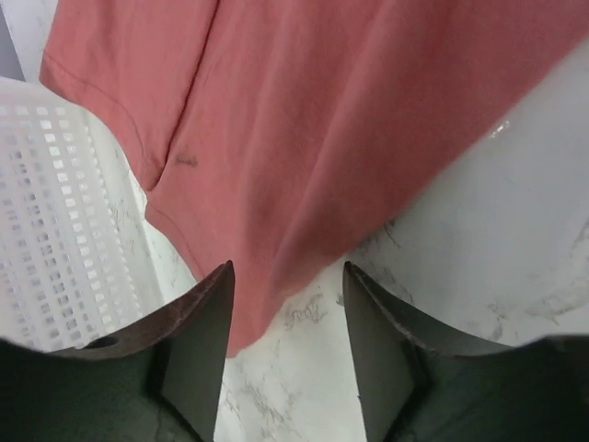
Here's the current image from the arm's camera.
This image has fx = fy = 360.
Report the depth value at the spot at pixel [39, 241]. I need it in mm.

About 279 mm.

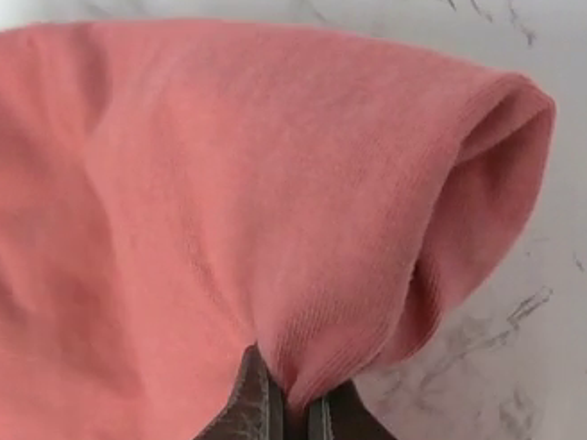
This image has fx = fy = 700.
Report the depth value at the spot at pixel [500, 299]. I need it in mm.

About 246 mm.

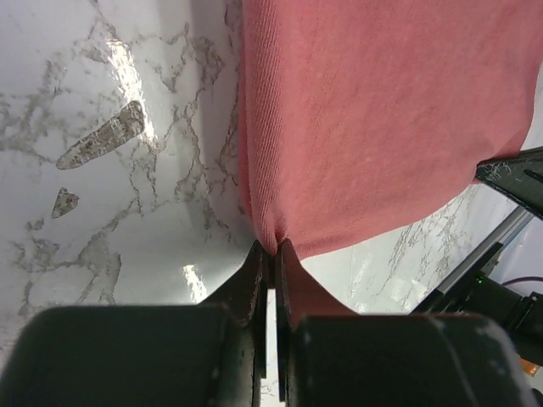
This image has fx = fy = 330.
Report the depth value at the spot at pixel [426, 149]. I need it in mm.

About 194 mm.

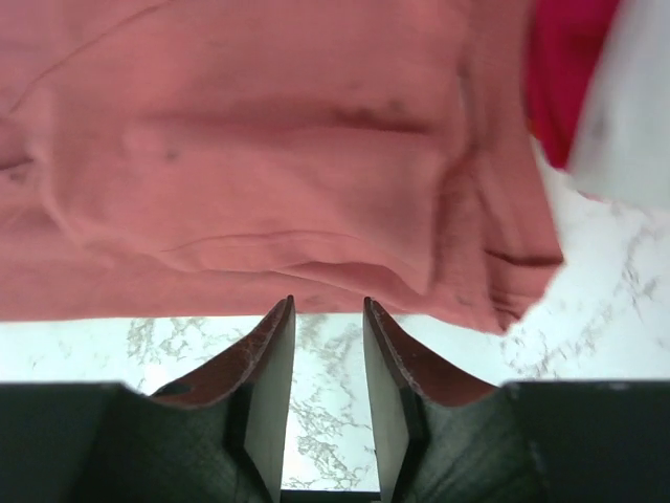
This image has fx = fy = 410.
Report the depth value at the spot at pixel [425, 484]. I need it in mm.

About 59 mm.

